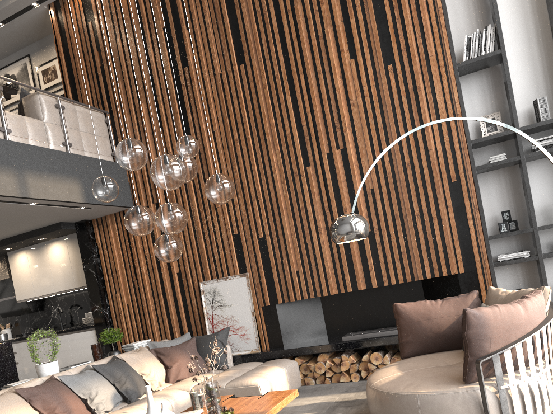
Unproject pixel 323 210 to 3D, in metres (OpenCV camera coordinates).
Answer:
(0.54, 0.05, 5.77)

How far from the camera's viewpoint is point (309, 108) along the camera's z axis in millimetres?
5877

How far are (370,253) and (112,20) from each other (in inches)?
186

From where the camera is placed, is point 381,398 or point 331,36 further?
point 331,36

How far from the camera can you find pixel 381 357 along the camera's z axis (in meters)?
5.19

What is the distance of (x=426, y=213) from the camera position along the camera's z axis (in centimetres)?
529

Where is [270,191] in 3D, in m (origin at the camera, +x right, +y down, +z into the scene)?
(-0.07, -0.18, 6.02)

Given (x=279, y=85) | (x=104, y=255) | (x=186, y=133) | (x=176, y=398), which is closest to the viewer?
(x=176, y=398)

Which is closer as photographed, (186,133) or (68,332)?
(186,133)

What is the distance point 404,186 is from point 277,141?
1.60 metres

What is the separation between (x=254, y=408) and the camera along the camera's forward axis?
3580 millimetres

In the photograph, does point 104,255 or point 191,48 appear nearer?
point 191,48

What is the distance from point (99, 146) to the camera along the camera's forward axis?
262 inches

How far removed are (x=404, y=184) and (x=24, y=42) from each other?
21.5 feet

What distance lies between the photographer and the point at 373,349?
577 cm

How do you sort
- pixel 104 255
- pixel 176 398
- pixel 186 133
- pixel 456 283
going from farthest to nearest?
1. pixel 104 255
2. pixel 186 133
3. pixel 456 283
4. pixel 176 398

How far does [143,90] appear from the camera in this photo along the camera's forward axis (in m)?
6.86

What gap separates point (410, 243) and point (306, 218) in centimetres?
124

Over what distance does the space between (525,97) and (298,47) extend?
99.7 inches

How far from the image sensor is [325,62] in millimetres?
5855

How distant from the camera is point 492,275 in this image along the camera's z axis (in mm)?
5124

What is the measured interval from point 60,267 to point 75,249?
0.43 metres

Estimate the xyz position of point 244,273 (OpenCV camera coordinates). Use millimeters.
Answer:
(-406, 831, 6071)
